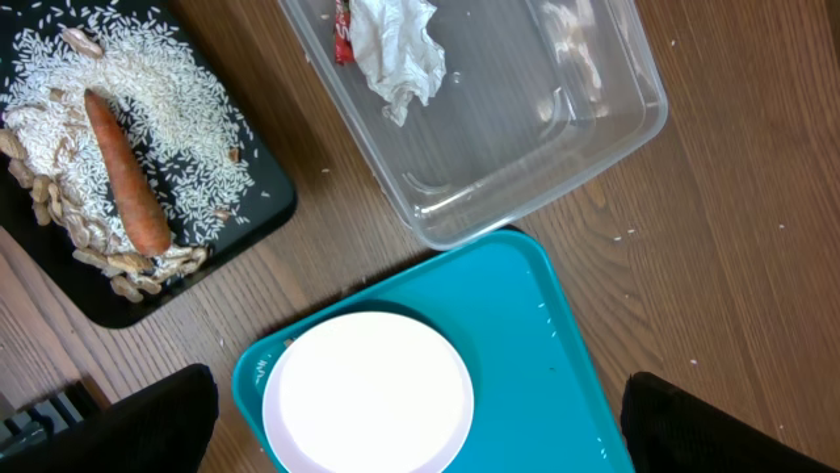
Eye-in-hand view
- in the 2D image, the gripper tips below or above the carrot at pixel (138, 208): Below
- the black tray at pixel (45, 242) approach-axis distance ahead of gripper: 21.7 cm
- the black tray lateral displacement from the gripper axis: 28.9 cm left
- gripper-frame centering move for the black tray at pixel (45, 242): 28.9 cm left and 7.3 cm down
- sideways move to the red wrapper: 5.8 cm left
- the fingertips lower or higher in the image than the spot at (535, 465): Higher
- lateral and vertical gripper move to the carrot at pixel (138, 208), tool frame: 20.9 cm left and 4.5 cm down
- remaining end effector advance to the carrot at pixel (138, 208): 21.8 cm
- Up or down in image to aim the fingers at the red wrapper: Up
